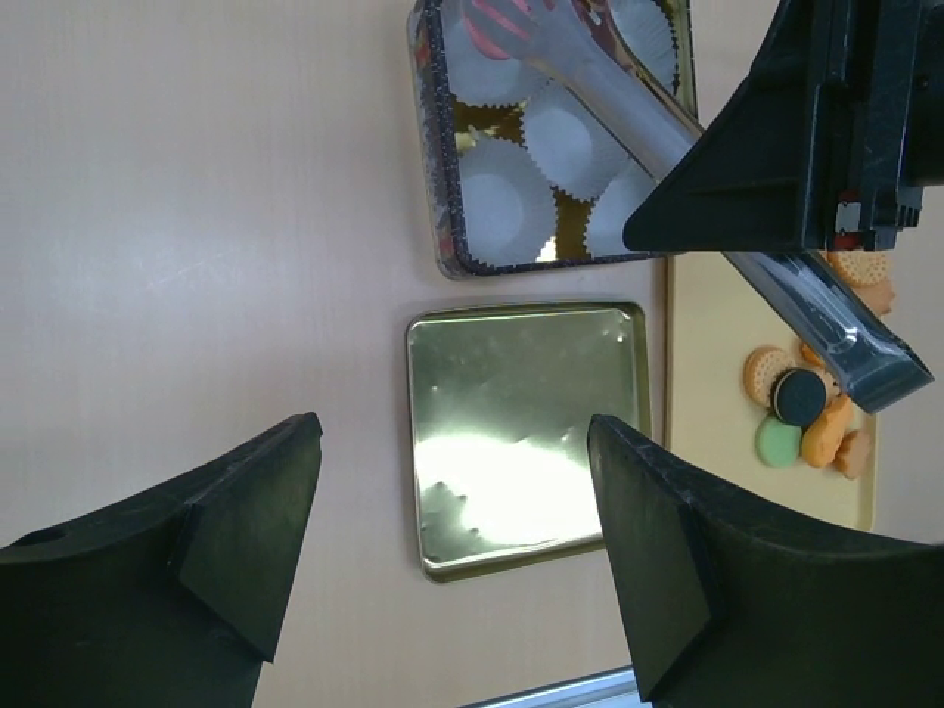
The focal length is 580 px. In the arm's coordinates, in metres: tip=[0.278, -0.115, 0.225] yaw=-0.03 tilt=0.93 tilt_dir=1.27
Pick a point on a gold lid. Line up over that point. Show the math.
Gold lid: pixel (516, 398)
Where the gripper would land: (346, 386)
Offset right in the picture ≈ 0.113 m
Offset up in the picture ≈ -0.011 m
Picture right, in the arm's axes = (cos(yaw), sin(yaw)) = (cos(-0.03), sin(-0.03)) = (1.000, -0.030)
Picture up, in the arm's axes = (-sin(yaw), cos(yaw)) = (0.030, 1.000)
Move = offset right × picture right + offset up × picture up = 0.113 × (1.000, -0.030) + (-0.011) × (0.030, 1.000) = (0.113, -0.014) m
Goal = tip + move = (0.278, -0.115) + (0.113, -0.014) = (0.391, -0.129) m
Length of the move = √(0.113² + (-0.014)²) = 0.114 m
Lined up before moving (within 0.02 m)? 0.114 ≥ 0.02, so no
